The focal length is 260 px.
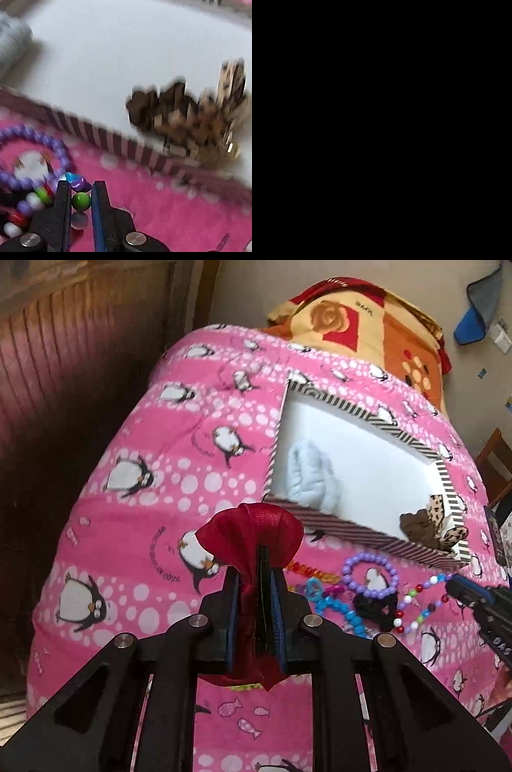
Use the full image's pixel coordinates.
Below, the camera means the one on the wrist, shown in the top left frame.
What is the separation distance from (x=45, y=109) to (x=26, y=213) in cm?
7.7

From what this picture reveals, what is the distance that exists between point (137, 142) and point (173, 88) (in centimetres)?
6.3

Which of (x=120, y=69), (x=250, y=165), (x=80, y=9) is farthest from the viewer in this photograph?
(x=80, y=9)

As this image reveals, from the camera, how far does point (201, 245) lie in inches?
6.54

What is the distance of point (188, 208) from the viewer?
0.180 metres

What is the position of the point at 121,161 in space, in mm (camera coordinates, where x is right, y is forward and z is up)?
(-3, 198, -27)

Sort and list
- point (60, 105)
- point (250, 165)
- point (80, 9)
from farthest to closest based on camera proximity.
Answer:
point (80, 9) → point (60, 105) → point (250, 165)

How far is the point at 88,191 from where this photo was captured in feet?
0.403

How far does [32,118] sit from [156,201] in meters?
0.125

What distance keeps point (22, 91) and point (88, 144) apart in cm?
8.6

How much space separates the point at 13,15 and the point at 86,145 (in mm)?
210

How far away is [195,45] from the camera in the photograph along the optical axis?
0.267 m

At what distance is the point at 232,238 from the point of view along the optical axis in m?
0.169

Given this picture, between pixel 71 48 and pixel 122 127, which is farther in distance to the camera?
pixel 71 48

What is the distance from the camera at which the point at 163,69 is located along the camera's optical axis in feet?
0.810

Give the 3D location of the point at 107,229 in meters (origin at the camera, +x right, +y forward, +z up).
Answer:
(-0.006, 0.087, -0.037)

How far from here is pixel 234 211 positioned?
0.588ft

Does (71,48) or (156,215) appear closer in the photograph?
(156,215)

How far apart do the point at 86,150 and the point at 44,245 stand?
0.128 m

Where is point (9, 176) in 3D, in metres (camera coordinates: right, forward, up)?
(-0.087, 0.176, -0.039)

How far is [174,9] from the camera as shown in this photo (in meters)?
0.301

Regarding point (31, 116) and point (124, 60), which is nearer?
point (31, 116)

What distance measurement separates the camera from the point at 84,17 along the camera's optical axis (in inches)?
11.37
